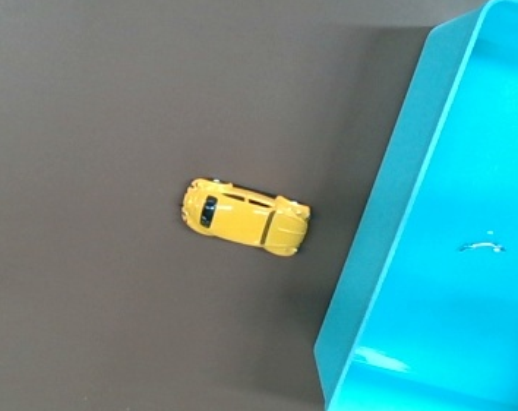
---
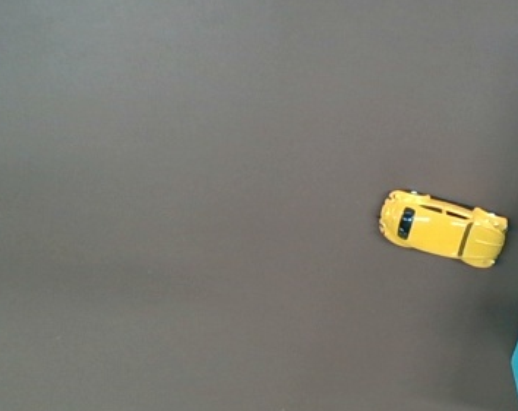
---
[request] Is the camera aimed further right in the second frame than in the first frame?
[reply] no
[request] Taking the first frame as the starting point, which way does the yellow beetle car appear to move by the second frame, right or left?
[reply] right
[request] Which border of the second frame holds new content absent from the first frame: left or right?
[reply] left
